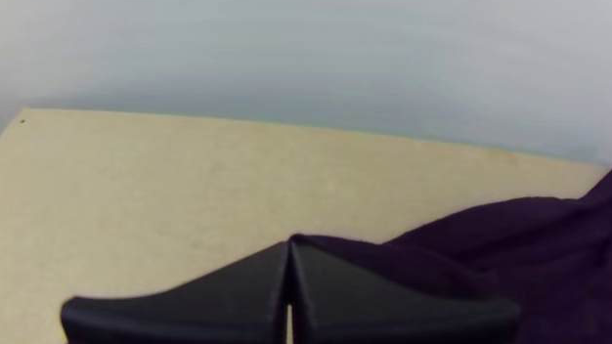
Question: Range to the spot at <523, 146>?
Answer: 15.0 in

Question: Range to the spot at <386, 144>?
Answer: 12.6 in

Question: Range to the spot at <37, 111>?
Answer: 12.8 in

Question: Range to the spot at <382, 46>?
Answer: 11.9 in

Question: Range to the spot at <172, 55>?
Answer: 12.1 in

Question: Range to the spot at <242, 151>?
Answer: 11.8 in

